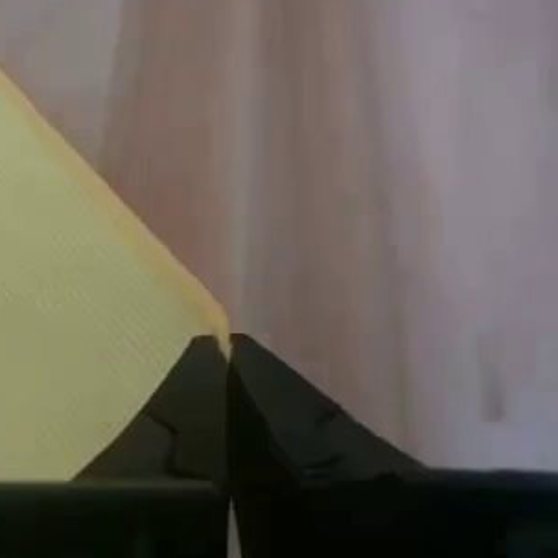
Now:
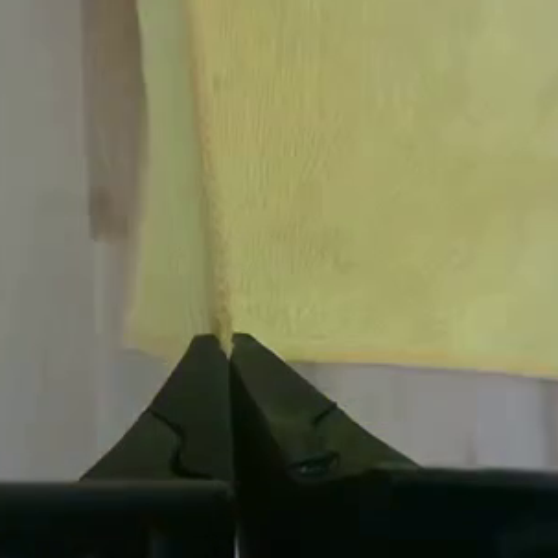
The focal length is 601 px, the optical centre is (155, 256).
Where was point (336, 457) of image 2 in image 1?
on the gripper
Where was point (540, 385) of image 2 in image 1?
out of view
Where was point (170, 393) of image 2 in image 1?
on the gripper
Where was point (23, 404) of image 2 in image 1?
out of view
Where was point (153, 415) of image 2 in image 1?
on the gripper
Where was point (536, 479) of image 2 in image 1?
on the gripper
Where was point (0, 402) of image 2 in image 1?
out of view
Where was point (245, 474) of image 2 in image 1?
on the gripper
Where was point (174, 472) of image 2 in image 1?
on the gripper
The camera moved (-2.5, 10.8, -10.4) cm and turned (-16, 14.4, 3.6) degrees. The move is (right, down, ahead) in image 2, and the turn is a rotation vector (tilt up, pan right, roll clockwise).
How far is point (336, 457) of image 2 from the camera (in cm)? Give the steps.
Same point in image 1: it moves with the camera, so can't triangulate
Estimated depth ~ 6.2 cm
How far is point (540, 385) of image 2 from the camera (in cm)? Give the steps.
Same point in image 1: out of view, so can't triangulate
Estimated depth ~ 20.7 cm
